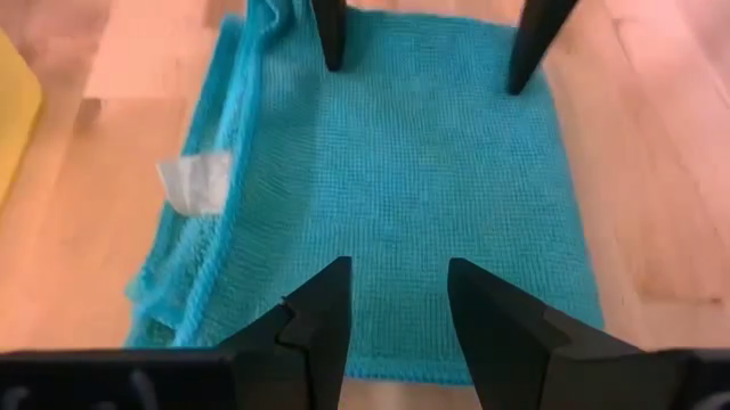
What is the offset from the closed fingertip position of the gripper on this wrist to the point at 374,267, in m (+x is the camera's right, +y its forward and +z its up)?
(-0.008, 0.014, 0.000)

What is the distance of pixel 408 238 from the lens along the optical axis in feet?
0.421

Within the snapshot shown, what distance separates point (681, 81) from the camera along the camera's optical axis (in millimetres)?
189

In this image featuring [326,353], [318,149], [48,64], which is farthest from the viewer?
[48,64]

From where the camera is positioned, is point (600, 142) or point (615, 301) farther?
point (600, 142)

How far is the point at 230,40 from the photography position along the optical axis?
0.536ft

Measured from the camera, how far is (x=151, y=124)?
15.3cm

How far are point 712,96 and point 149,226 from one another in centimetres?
26.7

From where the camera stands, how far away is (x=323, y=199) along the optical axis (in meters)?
0.132

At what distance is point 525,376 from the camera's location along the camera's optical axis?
64mm

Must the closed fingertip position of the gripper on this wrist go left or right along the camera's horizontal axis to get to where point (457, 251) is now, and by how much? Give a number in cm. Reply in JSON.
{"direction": "right", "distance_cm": 2.1}

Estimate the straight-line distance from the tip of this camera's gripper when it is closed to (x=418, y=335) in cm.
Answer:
2.2

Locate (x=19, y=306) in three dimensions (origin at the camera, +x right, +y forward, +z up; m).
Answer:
(-0.113, 0.119, -0.032)

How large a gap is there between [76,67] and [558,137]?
0.688ft

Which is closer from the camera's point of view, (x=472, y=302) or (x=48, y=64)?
(x=472, y=302)

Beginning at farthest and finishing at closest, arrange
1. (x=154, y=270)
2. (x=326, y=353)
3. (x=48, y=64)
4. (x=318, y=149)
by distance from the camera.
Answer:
(x=48, y=64)
(x=318, y=149)
(x=154, y=270)
(x=326, y=353)

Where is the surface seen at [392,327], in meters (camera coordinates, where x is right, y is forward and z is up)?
(0.008, 0.116, -0.037)

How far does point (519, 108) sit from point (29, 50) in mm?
218

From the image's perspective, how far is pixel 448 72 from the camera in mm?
157

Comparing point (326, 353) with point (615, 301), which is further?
point (615, 301)

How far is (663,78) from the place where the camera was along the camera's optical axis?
0.618 feet

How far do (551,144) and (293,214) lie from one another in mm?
104

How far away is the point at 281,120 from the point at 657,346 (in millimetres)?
161

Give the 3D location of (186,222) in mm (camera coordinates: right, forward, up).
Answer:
(-62, 126, -5)

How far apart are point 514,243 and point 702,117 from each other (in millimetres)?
135

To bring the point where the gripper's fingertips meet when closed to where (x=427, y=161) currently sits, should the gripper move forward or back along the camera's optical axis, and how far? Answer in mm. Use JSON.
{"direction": "forward", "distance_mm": 32}

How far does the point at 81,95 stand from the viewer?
0.514 ft
